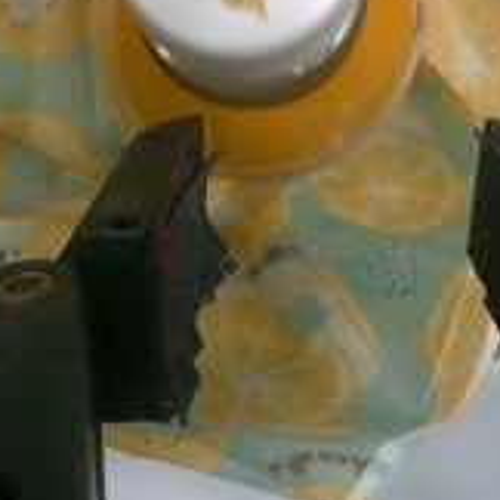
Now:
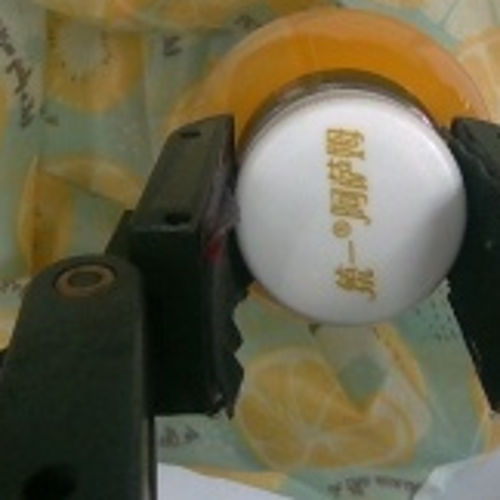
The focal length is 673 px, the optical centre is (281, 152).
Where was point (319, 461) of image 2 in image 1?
[253, 414]
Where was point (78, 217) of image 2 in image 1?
[11, 172]
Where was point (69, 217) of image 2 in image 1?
[1, 171]
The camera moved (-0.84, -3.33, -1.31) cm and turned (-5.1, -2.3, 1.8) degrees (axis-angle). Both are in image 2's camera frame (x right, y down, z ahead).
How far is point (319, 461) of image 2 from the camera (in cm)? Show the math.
Match in image 1: (253, 414)
Lens distortion: small
Corrected for the turn = (253, 414) rotated by (5.1, 2.3, -1.8) degrees = (288, 347)
Parallax in y = 347 − 461 = -114 px
Pixels from centre = 347 − 152 = 195 px
Depth = (focal length × move down − pixels from centre × move ahead) / parallax = (673 × (-3.33) − 195 × (-1.31)) / (-114) = (-2241.09 − (-255.45)) / (-114) = -1985.64 / (-114) = 17.4 cm
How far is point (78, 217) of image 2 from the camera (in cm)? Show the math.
Match in image 1: (11, 172)
Lens distortion: small
Corrected for the turn = (11, 172) rotated by (5.1, 2.3, -1.8) degrees = (42, 120)
Parallax in y = 120 − 217 = -97 px
Pixels from centre = 120 − 152 = -32 px
Depth = (focal length × move down − pixels from centre × move ahead) / parallax = (673 × (-3.33) − (-32) × (-1.31)) / (-97) = (-2241.09 − 41.92) / (-97) = -2283.01 / (-97) = 23.5 cm
